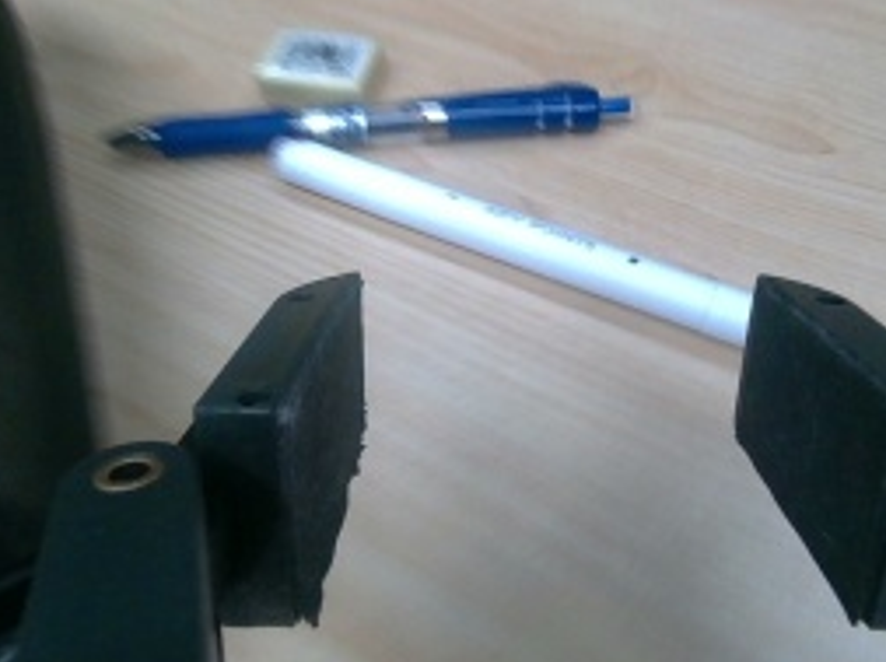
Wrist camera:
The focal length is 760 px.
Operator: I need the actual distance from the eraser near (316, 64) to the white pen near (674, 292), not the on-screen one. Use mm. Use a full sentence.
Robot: As the crow flies, the eraser near (316, 64) to the white pen near (674, 292) is 122 mm.
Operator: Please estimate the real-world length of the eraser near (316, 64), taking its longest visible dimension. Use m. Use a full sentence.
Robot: The object referred to as the eraser near (316, 64) is roughly 0.034 m long.
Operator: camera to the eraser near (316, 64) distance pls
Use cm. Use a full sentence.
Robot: Looking through the camera, the eraser near (316, 64) is about 22.1 cm away.
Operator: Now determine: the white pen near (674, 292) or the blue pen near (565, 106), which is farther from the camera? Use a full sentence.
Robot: Of the white pen near (674, 292) and the blue pen near (565, 106), the more distant from the viewpoint is the blue pen.
